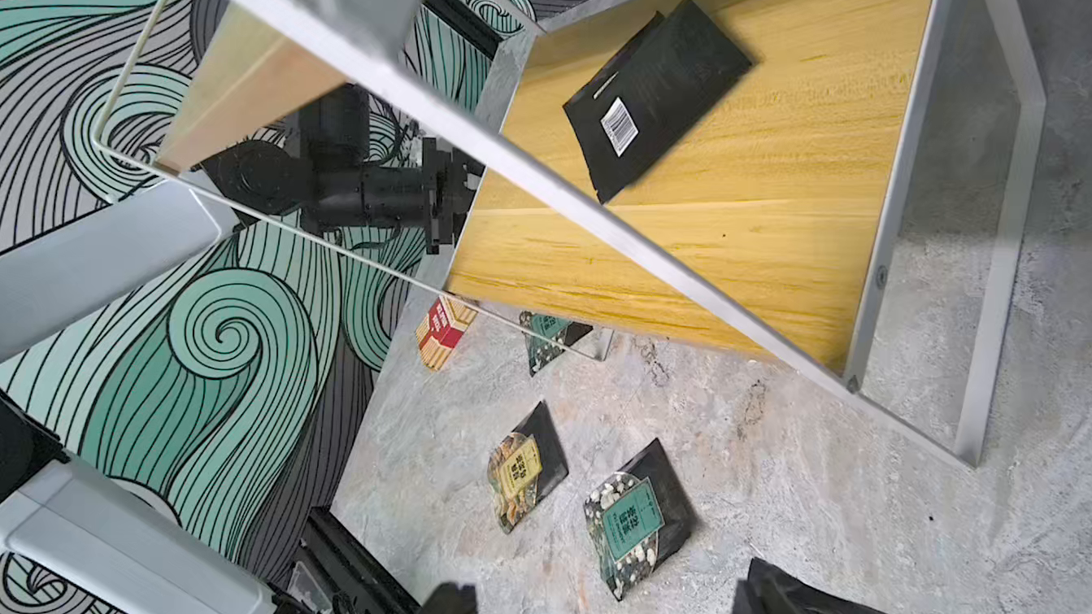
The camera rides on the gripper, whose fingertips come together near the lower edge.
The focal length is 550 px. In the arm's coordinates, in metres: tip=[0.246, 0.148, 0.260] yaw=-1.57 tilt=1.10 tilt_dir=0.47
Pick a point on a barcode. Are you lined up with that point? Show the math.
Barcode: at (619, 128)
Where the gripper would land if it went straight down: (948, 598)
Offset right in the picture ~ -0.067 m
Offset up in the picture ~ 0.205 m
Picture right, in the arm's axes = (cos(yaw), sin(yaw)) = (cos(-1.57), sin(-1.57)) = (0.001, -1.000)
Picture up, in the arm's axes = (-sin(yaw), cos(yaw)) = (1.000, 0.001)
Move = offset right * picture right + offset up * picture up = -0.067 * (0.001, -1.000) + 0.205 * (1.000, 0.001) = (0.205, 0.067) m
New position = tip + move = (0.246, 0.148) + (0.205, 0.067) = (0.451, 0.215) m
Distance to move = sqrt(0.205**2 + 0.067**2) = 0.216 m
Lined up (within 0.02 m)? 0.216 >= 0.02, so no
